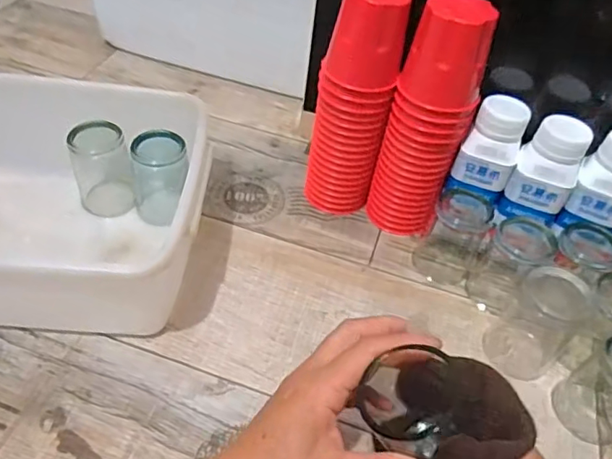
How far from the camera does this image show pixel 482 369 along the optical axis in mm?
284

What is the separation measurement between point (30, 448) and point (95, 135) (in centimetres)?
25.1

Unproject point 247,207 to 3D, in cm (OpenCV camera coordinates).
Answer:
(-5.8, -2.2, 52.1)

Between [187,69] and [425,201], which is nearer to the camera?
[425,201]

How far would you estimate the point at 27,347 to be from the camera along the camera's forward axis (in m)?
0.392

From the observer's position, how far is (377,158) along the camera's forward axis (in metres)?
0.491

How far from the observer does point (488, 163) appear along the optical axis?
0.451 metres

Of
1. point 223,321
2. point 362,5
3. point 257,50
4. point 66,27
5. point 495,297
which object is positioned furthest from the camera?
point 66,27

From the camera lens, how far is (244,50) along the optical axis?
0.641 meters

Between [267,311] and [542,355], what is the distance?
0.227 metres

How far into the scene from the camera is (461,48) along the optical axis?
0.383m

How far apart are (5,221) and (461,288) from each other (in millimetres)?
414

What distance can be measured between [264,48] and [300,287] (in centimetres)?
31.7

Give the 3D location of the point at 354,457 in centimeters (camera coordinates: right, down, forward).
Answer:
(2.4, 11.3, 26.2)

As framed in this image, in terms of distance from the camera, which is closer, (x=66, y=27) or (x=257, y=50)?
(x=257, y=50)

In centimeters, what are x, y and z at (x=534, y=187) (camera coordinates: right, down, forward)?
(18.8, -3.5, 44.5)

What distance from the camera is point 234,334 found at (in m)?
0.423

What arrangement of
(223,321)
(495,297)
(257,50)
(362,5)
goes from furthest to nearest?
(257,50)
(495,297)
(223,321)
(362,5)

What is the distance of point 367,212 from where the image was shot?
526 mm

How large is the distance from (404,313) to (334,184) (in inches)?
5.58

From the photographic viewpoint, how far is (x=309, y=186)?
20.83 inches

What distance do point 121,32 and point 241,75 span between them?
166 millimetres

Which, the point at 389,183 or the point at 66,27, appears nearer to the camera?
the point at 389,183
